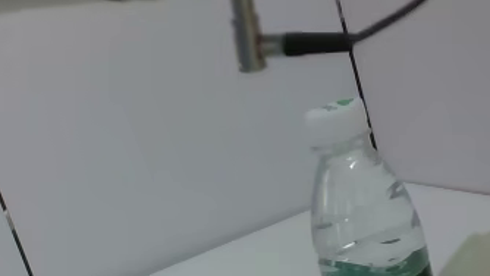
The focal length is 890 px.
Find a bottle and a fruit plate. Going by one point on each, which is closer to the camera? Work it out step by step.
Bottle: pixel (370, 241), depth ≈ 46.4 cm
Fruit plate: pixel (487, 270), depth ≈ 55.2 cm
Compare the depths: 46.4 < 55.2
Closer to the camera: bottle
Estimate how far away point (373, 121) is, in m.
1.002
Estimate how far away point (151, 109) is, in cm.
92.1
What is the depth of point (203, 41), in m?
0.929
